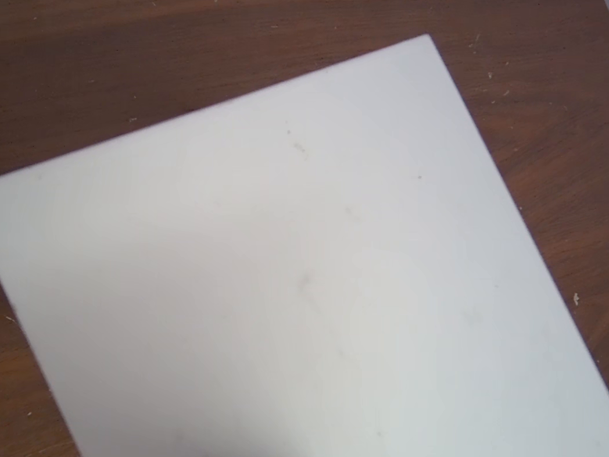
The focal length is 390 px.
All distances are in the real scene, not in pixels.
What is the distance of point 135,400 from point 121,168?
0.051 metres

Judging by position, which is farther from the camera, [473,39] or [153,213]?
[473,39]

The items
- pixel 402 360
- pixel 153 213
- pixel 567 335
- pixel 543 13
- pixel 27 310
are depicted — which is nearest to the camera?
pixel 27 310

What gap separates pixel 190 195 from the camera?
9.7 centimetres

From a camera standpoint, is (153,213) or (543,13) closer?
(153,213)

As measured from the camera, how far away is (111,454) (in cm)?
6.8

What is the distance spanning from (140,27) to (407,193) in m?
0.234

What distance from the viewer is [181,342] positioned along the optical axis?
8.3 cm

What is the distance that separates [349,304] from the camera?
0.110m

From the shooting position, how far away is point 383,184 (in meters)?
0.130

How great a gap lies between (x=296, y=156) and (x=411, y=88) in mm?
53

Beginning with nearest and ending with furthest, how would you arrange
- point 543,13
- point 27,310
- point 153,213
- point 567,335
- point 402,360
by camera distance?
point 27,310 < point 153,213 < point 402,360 < point 567,335 < point 543,13

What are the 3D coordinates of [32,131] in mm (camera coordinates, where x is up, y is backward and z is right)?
(56, -216, -163)

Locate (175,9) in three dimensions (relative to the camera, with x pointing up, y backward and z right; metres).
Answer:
(0.145, -0.292, -0.094)

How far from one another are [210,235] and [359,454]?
0.064 m

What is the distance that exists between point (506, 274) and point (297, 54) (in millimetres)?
249

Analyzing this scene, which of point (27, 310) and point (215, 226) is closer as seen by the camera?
point (27, 310)

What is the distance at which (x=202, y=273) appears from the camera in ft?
0.301

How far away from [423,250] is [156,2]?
261mm

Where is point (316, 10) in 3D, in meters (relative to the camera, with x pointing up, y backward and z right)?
(0.162, -0.361, 0.004)

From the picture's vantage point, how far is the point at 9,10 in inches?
9.09

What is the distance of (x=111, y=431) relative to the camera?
0.070 m

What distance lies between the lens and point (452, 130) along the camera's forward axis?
15.3 cm
